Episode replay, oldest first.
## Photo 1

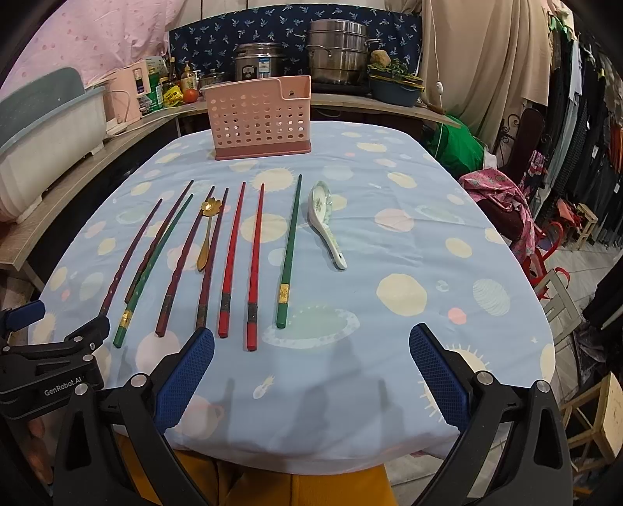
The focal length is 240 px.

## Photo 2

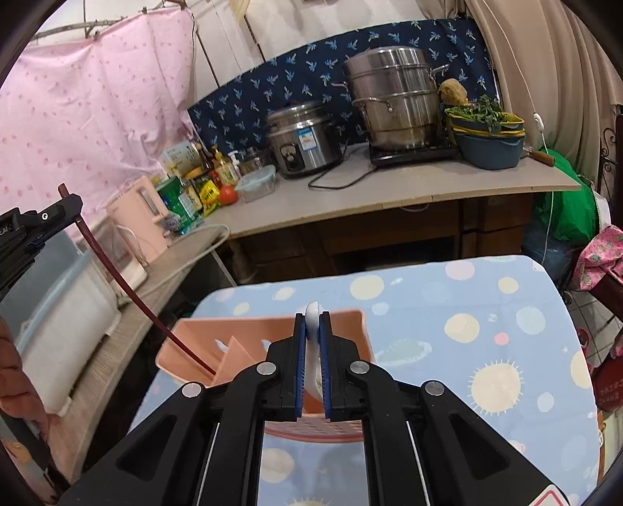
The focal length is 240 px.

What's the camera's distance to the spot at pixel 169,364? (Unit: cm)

Approx. 19 cm

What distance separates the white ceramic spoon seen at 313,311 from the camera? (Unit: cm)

Approx. 11 cm

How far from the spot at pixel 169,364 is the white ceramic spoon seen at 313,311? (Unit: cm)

Approx. 17 cm

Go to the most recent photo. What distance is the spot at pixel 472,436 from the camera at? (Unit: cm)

Approx. 4 cm

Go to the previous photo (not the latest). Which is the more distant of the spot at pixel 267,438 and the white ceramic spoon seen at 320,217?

The white ceramic spoon seen at 320,217

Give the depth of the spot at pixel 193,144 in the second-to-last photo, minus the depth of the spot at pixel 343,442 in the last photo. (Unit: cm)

29 cm

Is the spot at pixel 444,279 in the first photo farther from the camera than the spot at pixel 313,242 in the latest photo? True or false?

False

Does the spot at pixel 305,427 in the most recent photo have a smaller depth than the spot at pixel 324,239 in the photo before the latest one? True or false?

True

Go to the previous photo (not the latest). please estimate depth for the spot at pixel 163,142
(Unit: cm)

Approx. 68 cm

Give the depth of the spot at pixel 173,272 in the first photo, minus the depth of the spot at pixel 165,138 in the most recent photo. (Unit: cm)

-67 cm

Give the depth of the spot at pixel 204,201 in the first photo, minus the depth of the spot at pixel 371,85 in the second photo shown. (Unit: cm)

-24 cm

